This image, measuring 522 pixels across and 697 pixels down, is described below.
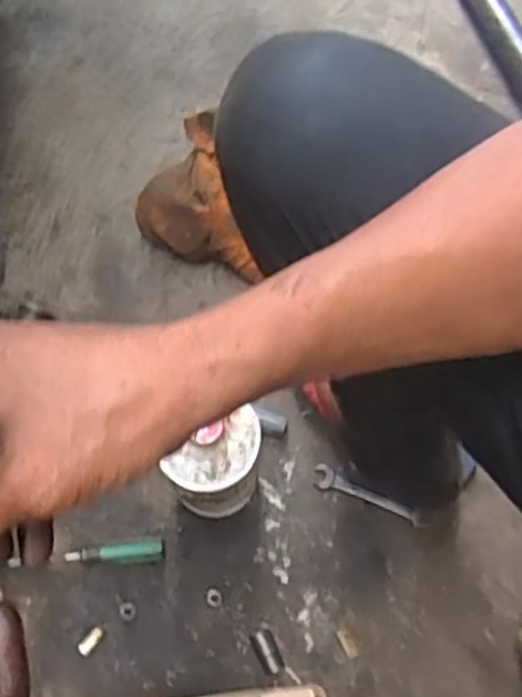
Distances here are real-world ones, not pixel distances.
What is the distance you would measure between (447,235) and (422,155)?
0.279 feet

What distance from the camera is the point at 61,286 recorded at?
0.84 meters

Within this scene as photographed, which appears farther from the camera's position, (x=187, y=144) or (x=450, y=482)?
(x=187, y=144)

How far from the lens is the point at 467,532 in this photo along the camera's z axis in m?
0.73

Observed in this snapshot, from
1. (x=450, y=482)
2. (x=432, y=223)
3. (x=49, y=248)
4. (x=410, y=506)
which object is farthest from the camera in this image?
(x=49, y=248)

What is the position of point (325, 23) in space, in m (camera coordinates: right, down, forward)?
(0.081, -0.411, 0.960)

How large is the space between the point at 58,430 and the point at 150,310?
1.947ft

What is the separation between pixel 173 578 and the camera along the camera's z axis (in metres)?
0.73

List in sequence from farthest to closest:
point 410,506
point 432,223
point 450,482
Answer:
point 410,506 > point 450,482 > point 432,223

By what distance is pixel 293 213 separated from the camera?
0.39 metres

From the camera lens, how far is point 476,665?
2.318 feet

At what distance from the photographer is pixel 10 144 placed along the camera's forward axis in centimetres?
89.0

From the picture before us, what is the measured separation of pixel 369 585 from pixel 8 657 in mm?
500

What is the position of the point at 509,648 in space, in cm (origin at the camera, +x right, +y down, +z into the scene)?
(23.6, 28.5, 71.0)

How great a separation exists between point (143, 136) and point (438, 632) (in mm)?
635

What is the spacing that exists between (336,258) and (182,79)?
0.70 meters

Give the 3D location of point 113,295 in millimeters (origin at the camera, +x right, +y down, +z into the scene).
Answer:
(-168, -60, 853)

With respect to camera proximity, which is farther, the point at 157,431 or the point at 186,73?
the point at 186,73

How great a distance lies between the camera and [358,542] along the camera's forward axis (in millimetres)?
747

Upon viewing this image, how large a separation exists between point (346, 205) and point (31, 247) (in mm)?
561

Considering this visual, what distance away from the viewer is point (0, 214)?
0.85 meters

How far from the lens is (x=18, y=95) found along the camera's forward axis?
0.91 meters

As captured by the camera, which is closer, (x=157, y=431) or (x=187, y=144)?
(x=157, y=431)
